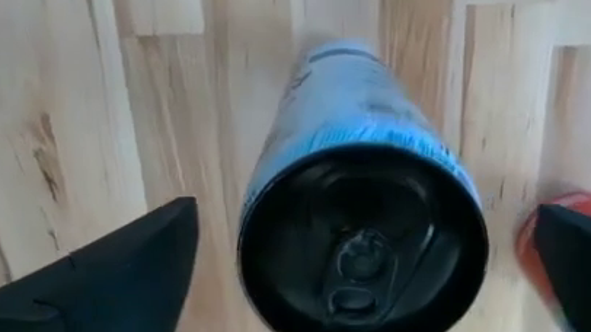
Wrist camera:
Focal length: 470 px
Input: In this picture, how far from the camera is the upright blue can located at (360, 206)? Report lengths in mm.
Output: 100 mm
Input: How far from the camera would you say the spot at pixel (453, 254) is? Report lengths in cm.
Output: 10.3 cm
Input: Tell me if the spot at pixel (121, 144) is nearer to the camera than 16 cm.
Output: no
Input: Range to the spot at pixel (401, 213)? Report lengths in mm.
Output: 100 mm
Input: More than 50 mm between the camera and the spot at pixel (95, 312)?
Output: yes
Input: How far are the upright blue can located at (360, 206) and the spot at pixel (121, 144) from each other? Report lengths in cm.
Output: 19.8 cm
